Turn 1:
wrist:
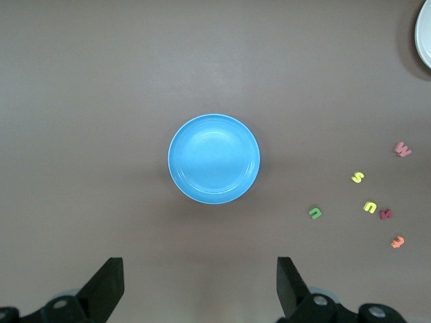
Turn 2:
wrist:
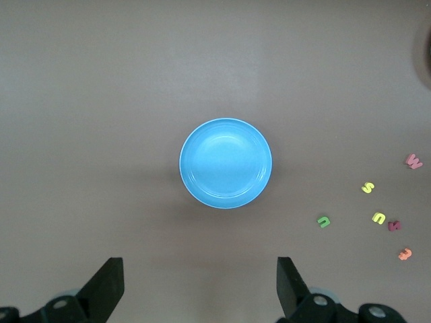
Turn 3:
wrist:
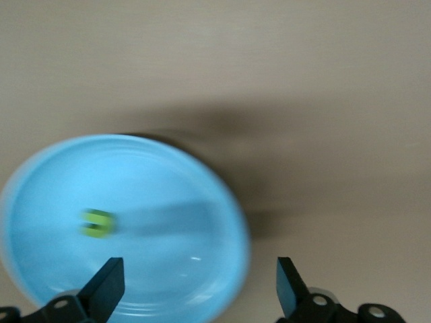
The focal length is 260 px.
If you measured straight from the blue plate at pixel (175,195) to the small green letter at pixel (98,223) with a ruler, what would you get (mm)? 74mm
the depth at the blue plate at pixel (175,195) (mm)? 219mm
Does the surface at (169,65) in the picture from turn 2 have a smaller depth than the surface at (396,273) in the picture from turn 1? Yes
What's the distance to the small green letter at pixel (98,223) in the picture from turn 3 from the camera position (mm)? 227mm
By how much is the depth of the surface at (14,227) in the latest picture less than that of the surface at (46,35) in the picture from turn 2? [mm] 314mm
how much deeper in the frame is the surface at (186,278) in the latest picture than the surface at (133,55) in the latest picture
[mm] 50mm
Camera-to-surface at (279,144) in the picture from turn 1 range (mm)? 580mm
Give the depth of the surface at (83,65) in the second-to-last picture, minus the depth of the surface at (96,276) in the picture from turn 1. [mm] 412mm
